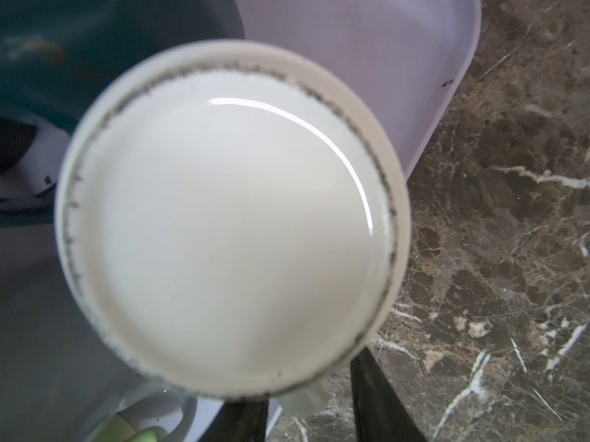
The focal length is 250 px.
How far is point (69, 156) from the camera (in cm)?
5.1
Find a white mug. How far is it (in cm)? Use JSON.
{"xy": [214, 115], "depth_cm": 5.2}
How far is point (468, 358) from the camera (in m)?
0.168
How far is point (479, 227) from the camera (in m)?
0.151
